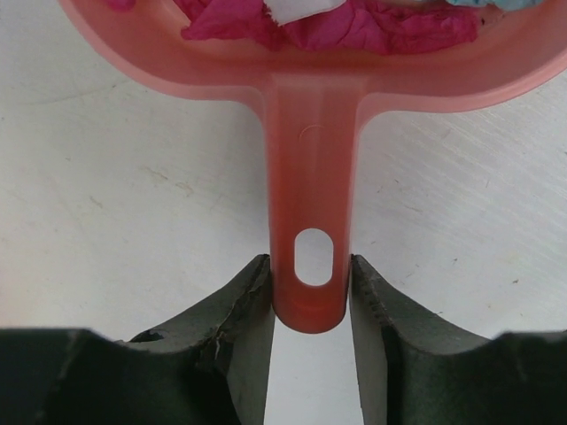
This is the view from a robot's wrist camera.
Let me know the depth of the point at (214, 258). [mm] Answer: Roughly 198 mm.
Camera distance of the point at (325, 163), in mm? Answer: About 107 mm from the camera.
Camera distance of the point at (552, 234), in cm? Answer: Approximately 14.0 cm.
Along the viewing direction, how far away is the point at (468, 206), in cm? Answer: I'd estimate 14.2 cm.
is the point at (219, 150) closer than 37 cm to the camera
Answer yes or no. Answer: Yes.
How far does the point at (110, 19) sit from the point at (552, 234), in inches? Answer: It's about 6.5 in.
